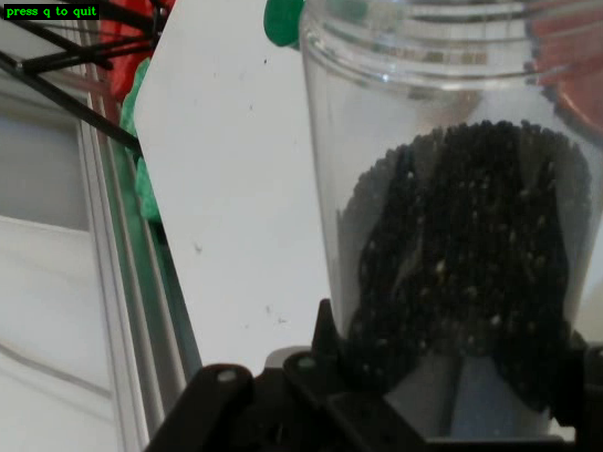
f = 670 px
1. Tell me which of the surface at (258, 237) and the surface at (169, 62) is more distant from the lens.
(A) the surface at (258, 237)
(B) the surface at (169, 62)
(B) the surface at (169, 62)
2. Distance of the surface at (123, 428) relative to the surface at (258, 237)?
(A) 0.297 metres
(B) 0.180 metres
(A) 0.297 metres
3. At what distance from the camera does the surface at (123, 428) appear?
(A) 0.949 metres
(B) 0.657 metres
(B) 0.657 metres
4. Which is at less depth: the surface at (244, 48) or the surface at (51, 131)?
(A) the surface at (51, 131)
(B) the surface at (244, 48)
(B) the surface at (244, 48)
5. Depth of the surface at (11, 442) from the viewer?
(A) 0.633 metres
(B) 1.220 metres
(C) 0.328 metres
(A) 0.633 metres
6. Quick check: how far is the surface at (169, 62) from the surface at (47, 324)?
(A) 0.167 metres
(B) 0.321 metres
(B) 0.321 metres
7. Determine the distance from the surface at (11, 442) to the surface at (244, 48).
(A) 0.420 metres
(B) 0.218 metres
(A) 0.420 metres
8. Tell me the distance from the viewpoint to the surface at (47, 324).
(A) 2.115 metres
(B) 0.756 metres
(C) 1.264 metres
(B) 0.756 metres
